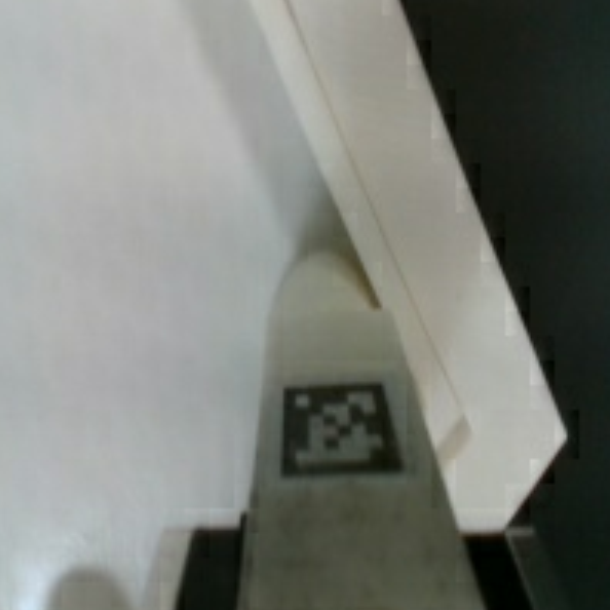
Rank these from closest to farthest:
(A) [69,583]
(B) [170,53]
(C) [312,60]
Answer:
(C) [312,60], (B) [170,53], (A) [69,583]

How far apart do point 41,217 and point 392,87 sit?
0.10m

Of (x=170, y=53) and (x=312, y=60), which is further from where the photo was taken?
(x=170, y=53)

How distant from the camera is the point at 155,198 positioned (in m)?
0.14

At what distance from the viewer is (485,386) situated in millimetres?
129

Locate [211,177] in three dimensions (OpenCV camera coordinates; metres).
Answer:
(-0.027, -0.021, 0.142)

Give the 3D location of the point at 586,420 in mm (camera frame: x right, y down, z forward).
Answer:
(95, 22, 164)

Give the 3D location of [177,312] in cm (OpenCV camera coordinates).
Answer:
(-3.9, 0.1, 14.8)

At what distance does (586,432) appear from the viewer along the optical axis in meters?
0.17

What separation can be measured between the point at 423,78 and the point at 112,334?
9.9cm

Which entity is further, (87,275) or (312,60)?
(87,275)

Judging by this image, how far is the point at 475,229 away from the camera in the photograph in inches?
4.77

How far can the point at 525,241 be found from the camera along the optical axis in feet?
0.50

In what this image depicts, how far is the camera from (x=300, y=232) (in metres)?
0.15

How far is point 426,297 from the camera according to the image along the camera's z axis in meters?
0.12

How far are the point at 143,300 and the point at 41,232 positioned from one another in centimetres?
3.0

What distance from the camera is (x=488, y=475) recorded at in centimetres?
13.3

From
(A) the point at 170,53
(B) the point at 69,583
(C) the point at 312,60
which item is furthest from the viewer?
(B) the point at 69,583

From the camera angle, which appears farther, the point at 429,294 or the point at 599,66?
the point at 599,66

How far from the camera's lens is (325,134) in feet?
0.38

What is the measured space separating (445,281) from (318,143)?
0.124 ft

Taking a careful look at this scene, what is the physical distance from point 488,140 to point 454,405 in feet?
0.16
